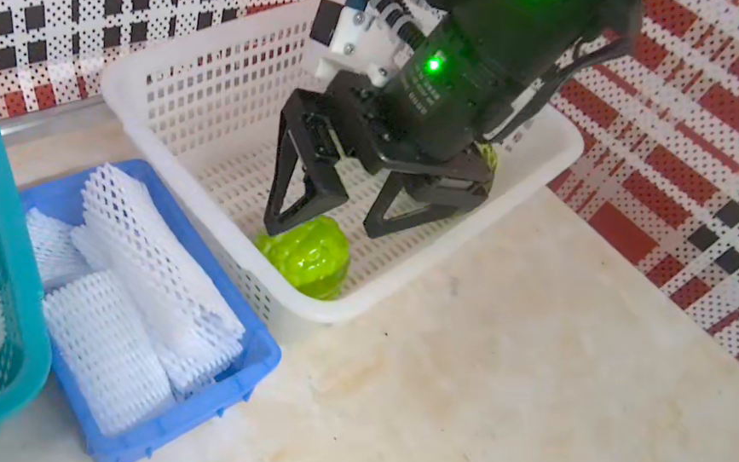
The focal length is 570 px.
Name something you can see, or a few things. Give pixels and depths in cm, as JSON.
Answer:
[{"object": "blue tray", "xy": [180, 421], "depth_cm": 31.7}]

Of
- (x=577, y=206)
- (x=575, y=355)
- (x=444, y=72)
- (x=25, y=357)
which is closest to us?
(x=25, y=357)

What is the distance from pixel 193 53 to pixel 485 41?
0.863 feet

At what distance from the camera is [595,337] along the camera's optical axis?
1.887 feet

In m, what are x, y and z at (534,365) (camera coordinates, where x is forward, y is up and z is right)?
(0.529, -0.108, 0.130)

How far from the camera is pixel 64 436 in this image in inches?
13.04

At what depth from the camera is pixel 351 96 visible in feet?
1.123

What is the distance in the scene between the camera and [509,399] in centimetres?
49.6

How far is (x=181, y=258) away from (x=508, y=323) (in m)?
0.310

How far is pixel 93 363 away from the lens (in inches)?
12.38

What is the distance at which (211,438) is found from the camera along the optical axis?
373 millimetres

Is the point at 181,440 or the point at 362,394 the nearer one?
the point at 181,440

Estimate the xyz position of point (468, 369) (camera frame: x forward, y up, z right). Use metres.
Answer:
(0.499, -0.107, 0.075)

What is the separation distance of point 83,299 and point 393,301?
0.269 meters

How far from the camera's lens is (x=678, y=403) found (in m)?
0.560

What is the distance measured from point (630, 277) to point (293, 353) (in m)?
0.366

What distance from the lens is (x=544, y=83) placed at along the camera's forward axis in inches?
12.90

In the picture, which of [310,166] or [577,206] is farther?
[577,206]
